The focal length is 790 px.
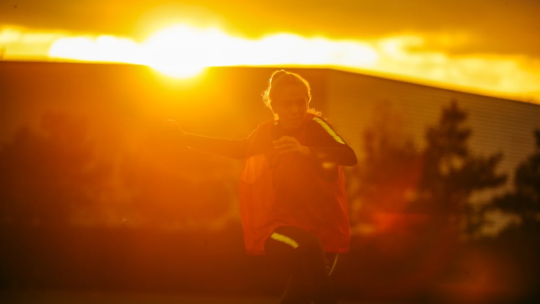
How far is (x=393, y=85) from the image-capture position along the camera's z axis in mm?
44719

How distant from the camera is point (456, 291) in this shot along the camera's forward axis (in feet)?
53.1

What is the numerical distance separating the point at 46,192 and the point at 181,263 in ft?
42.7

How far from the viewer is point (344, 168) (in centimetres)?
3459

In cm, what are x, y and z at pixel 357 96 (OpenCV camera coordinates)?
(462, -294, 4162)

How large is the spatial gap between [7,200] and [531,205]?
34224 millimetres

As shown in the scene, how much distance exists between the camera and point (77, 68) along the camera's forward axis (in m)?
40.4

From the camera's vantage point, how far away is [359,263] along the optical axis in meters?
17.8

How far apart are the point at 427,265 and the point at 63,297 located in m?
10.5

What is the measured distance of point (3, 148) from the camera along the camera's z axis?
3284cm

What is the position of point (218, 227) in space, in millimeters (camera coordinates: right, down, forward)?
(-1965, 2858, 30031)

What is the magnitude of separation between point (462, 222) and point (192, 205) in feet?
57.8

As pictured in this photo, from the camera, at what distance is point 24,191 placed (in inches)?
1076

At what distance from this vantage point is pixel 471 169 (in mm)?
45875

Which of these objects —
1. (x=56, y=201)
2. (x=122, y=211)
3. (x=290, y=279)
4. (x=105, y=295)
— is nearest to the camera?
(x=290, y=279)

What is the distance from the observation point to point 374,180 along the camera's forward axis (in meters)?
38.2

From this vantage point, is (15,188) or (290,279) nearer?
(290,279)

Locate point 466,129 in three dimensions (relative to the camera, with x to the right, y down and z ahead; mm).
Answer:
(11233, -1296, 45156)

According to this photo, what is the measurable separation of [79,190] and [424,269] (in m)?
16.8

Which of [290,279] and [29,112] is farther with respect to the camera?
[29,112]

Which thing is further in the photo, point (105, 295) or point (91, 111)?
point (91, 111)

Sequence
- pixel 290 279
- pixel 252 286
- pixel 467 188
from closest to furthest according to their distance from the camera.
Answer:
pixel 290 279 → pixel 252 286 → pixel 467 188

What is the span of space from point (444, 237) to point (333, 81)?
17778mm
